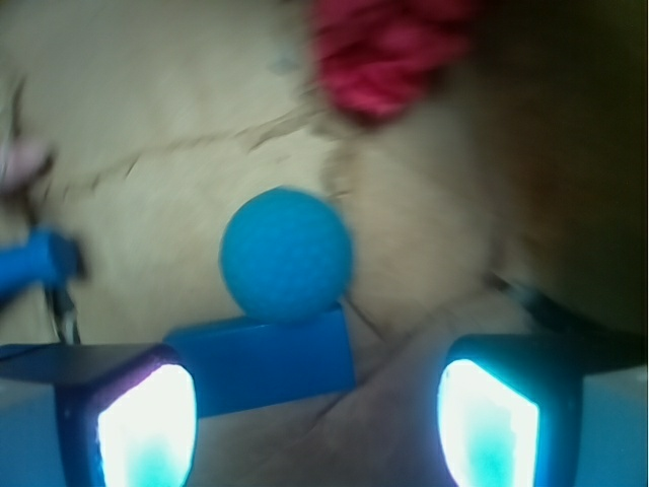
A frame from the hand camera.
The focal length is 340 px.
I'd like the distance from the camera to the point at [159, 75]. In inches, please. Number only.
4.9
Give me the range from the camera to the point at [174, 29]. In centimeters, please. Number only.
12.5
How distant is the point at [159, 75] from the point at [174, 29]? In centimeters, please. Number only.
1.9
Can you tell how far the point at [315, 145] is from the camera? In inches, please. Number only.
5.2
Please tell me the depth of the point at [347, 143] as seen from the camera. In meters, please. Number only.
0.133
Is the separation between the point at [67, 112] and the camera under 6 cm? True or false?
False
